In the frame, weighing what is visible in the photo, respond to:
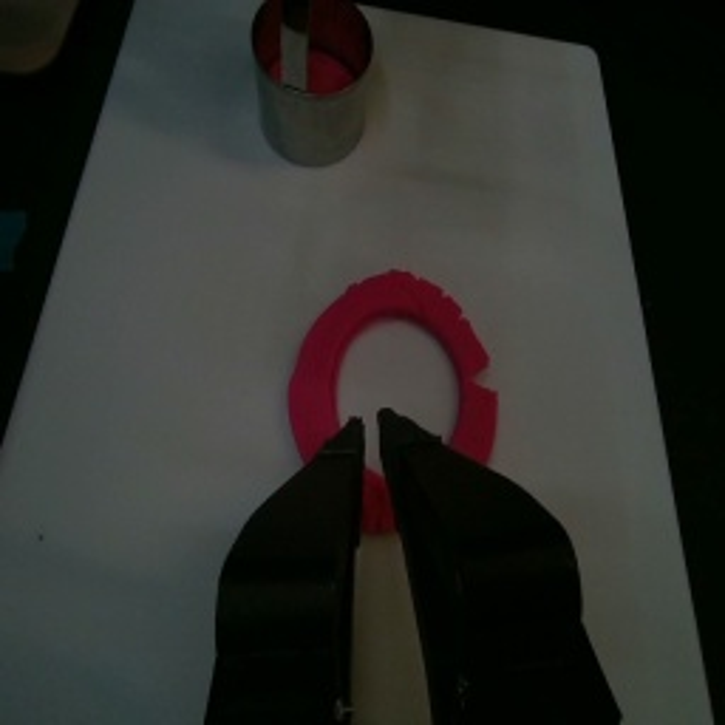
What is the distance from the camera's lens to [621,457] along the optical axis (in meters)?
0.19

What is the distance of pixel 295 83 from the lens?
0.643 feet

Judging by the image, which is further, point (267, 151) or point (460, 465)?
point (267, 151)

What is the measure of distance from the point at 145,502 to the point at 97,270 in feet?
0.26

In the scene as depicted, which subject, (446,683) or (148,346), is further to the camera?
(148,346)

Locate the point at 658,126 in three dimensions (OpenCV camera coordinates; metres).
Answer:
(0.164, -0.102, 0.245)

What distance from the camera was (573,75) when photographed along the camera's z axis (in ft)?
0.81

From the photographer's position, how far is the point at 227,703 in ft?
0.21

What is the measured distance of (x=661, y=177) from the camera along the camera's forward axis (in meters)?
0.23

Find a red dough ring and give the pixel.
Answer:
[395,375]

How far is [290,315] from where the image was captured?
0.624 ft

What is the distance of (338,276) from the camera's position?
198 mm

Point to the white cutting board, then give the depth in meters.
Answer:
(171, 312), 0.185 meters

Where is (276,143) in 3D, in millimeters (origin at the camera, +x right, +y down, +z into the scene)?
(-42, -80, 208)

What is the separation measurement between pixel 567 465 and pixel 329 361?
0.342 ft

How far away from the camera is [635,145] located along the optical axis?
23.9cm

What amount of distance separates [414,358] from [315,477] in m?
0.09

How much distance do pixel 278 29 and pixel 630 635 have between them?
0.24 metres

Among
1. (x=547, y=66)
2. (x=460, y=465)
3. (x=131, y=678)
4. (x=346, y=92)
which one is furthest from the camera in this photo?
(x=547, y=66)
